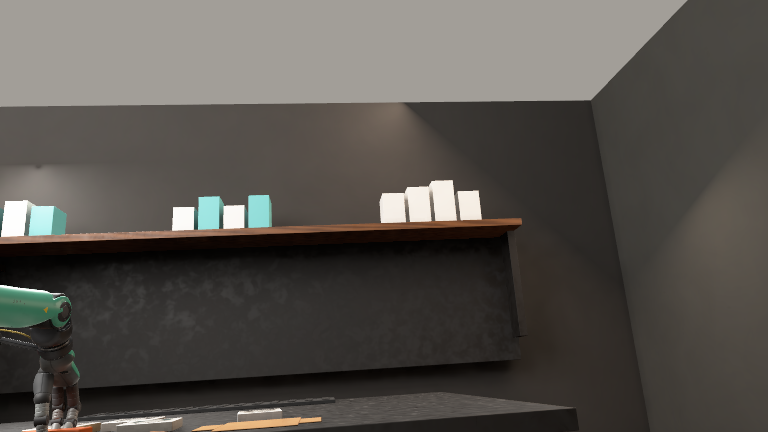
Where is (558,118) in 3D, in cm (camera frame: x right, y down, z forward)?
(105.6, -59.0, 341.8)

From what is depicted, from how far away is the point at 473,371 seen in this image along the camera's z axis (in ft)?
9.688

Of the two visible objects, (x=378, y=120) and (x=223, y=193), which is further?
(x=378, y=120)

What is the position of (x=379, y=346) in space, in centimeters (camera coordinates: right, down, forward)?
(-2.3, 65.6, 284.0)

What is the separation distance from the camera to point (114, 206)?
9.827 feet

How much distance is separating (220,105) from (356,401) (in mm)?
1899

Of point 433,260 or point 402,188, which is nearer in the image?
point 433,260

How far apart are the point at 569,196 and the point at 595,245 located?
31.5 centimetres

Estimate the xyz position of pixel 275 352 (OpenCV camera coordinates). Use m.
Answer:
(-0.534, 0.672, 2.781)

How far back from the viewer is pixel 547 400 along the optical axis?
295.1 centimetres

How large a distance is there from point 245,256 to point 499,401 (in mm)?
1711

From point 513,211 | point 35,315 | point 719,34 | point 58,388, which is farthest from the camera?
point 513,211

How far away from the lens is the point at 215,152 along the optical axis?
313.5 cm

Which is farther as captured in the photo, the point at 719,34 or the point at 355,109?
the point at 355,109

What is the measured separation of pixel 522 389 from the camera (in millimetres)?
2954

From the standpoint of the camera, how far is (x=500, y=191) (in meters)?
3.248

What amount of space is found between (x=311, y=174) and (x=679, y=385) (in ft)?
7.042

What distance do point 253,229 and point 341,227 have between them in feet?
1.364

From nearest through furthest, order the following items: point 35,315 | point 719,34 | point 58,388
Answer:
point 35,315 < point 58,388 < point 719,34

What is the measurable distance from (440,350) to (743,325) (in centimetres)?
132.5

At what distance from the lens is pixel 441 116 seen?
3340 mm

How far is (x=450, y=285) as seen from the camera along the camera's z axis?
296.4 cm

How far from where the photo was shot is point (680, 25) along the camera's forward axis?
8.557ft
